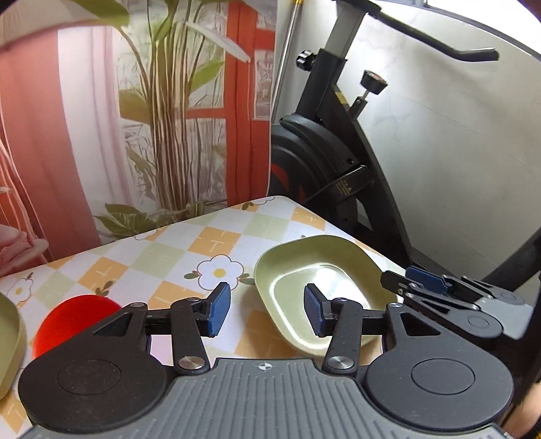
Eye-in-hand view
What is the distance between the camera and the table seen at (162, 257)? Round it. 31 cm.
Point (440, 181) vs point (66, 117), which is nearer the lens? Point (66, 117).
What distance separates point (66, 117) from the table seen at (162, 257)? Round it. 27 cm.
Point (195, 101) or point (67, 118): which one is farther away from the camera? Point (195, 101).
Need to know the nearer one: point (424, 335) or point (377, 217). Point (424, 335).
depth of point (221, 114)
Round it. 44 cm.
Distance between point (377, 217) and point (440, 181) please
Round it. 31 cm.
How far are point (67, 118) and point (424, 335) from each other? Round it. 46 cm.
